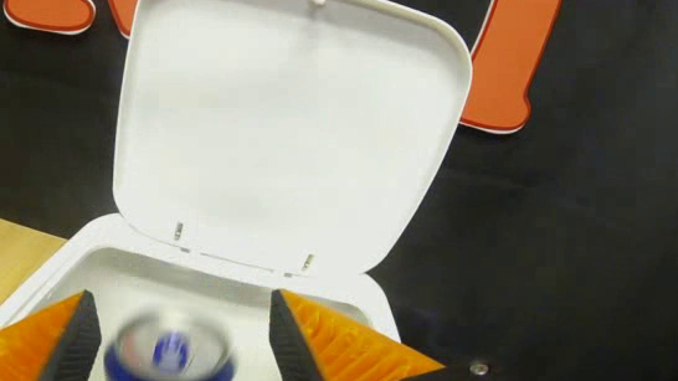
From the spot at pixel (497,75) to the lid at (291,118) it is 13.4in.
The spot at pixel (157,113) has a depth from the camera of 7.3in.
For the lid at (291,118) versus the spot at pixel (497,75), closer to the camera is the lid at (291,118).
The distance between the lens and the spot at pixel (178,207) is 8.7in.
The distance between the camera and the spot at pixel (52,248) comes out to 18.3in.
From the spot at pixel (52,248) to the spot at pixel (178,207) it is 16.0in.
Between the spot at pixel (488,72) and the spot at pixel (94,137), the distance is 18.4in.
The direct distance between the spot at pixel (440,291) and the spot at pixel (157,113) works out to 23.7in.
